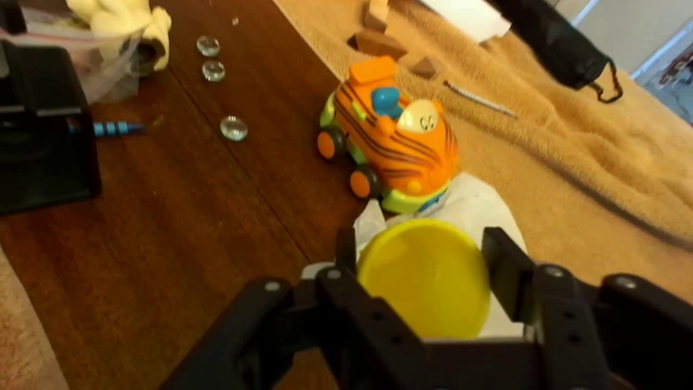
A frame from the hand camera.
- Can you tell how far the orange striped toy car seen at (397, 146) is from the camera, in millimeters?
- That's 289 millimeters.
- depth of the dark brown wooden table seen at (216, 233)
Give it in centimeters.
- Somewhere near 25.6 centimeters.
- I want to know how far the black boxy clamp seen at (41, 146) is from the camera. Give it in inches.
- Estimated at 7.9 inches.
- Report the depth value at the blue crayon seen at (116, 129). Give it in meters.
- Around 0.268 meters.
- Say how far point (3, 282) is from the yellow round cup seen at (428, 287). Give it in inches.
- About 8.2 inches apart.
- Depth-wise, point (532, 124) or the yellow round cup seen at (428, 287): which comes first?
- The yellow round cup seen at (428, 287) is nearer the lens.
